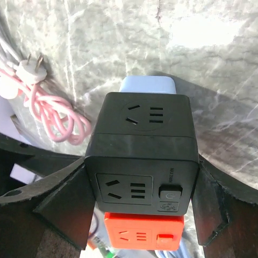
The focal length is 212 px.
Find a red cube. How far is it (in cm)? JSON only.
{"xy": [144, 231], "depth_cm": 16.0}
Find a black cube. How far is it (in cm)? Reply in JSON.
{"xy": [142, 156], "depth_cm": 10.7}
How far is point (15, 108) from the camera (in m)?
0.57
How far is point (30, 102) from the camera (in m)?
0.30
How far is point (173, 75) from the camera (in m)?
0.17
